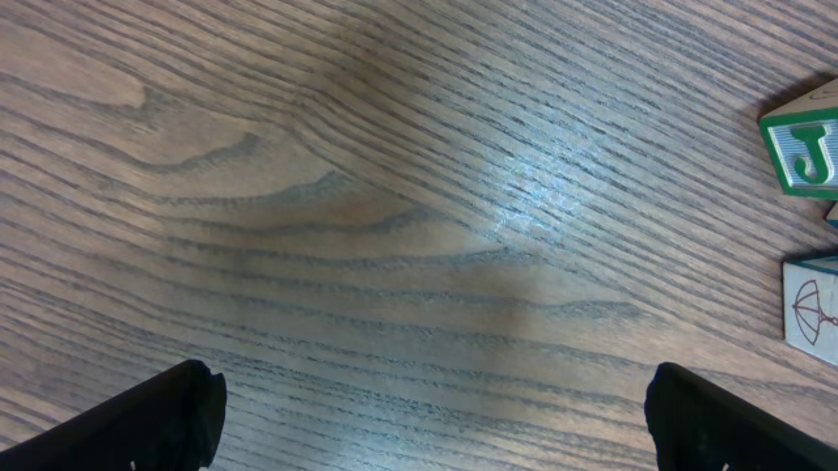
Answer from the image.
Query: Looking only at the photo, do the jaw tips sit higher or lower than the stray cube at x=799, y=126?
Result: Lower.
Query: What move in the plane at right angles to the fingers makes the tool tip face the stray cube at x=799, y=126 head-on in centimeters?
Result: Right by 11.4 cm, up by 4.6 cm.
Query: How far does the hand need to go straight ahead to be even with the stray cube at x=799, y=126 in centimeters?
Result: Approximately 5.8 cm.
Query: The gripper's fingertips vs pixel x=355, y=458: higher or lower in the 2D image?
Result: Higher.
